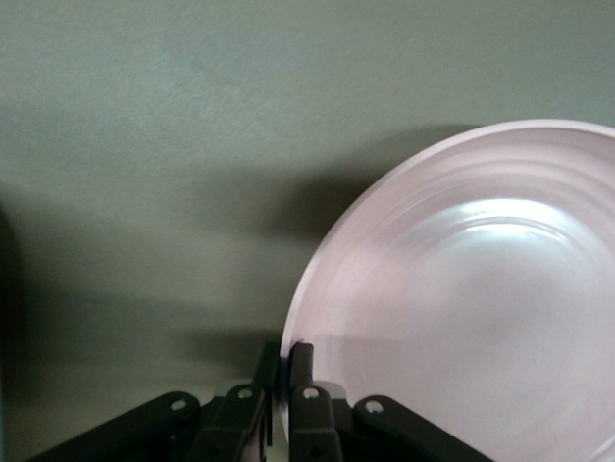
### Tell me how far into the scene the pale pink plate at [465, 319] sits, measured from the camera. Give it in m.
0.174m

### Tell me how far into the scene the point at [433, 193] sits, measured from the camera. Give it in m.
0.158m

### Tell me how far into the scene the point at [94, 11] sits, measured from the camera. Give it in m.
0.151m

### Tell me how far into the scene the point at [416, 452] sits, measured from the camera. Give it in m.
0.091m

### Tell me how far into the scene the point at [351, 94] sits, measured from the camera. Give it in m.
0.158m

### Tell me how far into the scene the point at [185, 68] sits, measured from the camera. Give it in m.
0.156m

